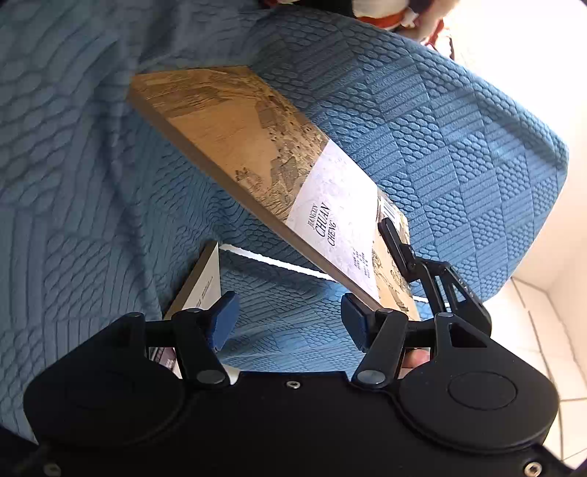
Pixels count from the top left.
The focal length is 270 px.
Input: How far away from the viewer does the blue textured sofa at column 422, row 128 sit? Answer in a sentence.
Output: The blue textured sofa at column 422, row 128 appears at a camera distance of 0.308 m.
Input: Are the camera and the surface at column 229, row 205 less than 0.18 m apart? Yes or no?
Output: No.
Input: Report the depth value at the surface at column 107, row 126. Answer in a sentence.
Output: From where the picture was taken, the surface at column 107, row 126 is about 0.123 m away.
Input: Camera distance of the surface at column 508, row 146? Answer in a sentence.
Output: The camera sees the surface at column 508, row 146 at a depth of 0.293 m.
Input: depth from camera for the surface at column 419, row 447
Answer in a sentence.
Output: The surface at column 419, row 447 sits 0.036 m from the camera.
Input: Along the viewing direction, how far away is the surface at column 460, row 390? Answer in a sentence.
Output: The surface at column 460, row 390 is at a depth of 0.047 m.
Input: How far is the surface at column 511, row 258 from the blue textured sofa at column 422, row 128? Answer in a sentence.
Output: Measured in 3D, the distance from the surface at column 511, row 258 to the blue textured sofa at column 422, row 128 is 0.306 m.
